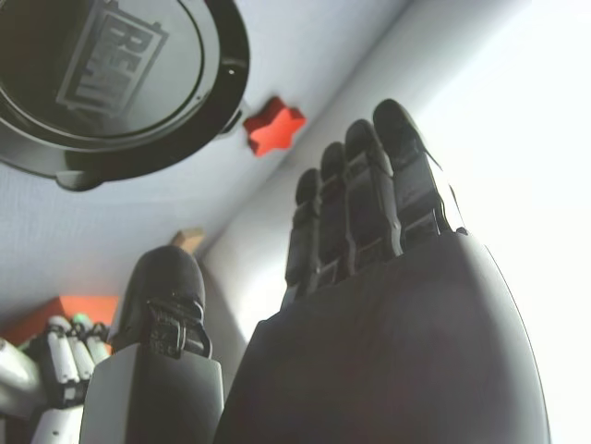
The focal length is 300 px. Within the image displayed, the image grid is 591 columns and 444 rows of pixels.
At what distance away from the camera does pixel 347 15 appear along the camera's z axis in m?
0.227

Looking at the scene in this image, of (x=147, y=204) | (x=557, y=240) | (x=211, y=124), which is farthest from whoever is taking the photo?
(x=147, y=204)

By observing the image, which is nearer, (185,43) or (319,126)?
(185,43)

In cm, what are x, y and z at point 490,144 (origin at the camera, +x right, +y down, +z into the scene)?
(15.2, -7.3, 25.5)

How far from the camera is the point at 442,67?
9.95 inches

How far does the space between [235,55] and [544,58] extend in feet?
0.746

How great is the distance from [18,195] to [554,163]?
1.331 ft

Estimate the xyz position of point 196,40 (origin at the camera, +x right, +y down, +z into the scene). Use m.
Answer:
(-0.070, -0.114, 0.178)

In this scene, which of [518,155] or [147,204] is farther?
[147,204]

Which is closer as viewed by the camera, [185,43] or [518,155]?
[185,43]

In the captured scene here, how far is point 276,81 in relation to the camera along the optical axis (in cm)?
24.5

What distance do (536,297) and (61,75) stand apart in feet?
1.281

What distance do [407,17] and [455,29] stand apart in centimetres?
4.1

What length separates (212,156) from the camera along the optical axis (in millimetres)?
279

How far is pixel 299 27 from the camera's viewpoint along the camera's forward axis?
21.4cm

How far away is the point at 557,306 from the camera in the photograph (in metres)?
0.270

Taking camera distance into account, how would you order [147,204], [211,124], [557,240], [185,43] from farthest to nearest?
[147,204]
[557,240]
[211,124]
[185,43]

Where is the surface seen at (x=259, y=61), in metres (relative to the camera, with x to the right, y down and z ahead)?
(-0.039, -0.124, 0.219)

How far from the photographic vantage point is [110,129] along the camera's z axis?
19.8cm

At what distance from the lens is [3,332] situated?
13.83 inches

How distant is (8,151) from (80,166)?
0.038 meters

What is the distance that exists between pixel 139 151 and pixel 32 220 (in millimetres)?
108

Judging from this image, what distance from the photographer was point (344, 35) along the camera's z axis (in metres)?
0.243
